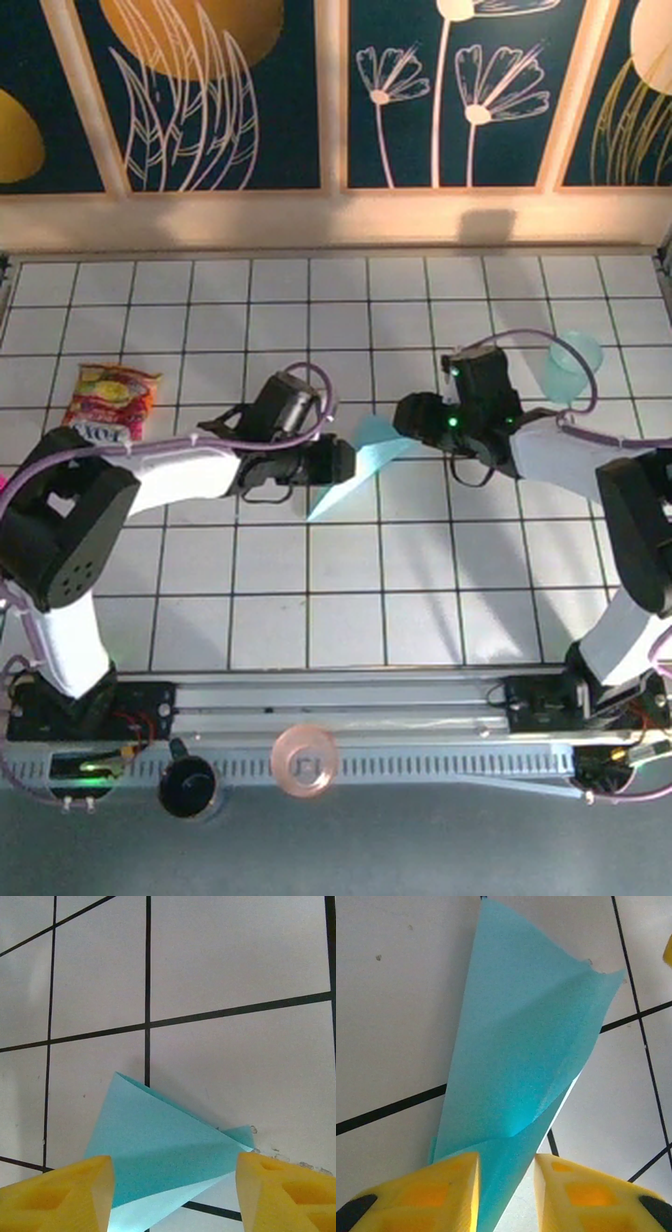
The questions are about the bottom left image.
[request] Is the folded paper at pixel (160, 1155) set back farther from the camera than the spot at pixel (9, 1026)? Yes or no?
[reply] No.
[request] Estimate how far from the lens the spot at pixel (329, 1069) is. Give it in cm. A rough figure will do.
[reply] About 12 cm.
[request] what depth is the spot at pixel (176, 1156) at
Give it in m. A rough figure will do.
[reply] About 0.15 m.
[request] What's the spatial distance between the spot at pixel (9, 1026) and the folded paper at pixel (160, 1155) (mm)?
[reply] About 201 mm.
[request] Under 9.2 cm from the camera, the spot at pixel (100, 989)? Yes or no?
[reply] No.
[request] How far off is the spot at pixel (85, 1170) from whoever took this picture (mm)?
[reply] About 78 mm.
